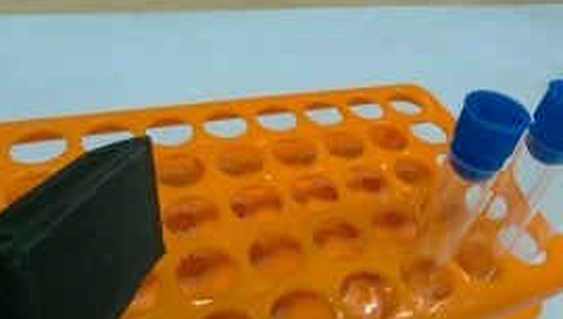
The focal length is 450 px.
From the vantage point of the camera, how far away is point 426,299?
143 mm

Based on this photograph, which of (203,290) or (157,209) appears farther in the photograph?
(203,290)

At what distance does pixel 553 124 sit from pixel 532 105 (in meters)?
0.251

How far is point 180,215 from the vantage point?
0.162 metres

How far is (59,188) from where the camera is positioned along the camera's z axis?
0.071 metres

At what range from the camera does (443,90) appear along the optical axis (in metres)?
0.326

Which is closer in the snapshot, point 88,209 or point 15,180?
point 88,209

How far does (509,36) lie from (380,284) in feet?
1.187

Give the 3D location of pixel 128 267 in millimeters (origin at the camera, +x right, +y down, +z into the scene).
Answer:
(-25, 18, 80)

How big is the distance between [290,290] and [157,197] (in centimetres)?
6.8

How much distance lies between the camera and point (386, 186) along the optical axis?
0.585ft

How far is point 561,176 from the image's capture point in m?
0.134

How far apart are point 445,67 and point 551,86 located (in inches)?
9.97

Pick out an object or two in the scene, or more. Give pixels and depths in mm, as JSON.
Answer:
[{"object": "orange rack", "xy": [238, 232], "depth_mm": 154}]

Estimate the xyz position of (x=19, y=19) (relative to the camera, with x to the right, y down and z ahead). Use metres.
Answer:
(-0.177, -0.096, 0.328)

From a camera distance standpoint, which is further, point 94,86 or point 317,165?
point 94,86

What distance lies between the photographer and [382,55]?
0.353 meters

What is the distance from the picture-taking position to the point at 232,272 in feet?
0.477
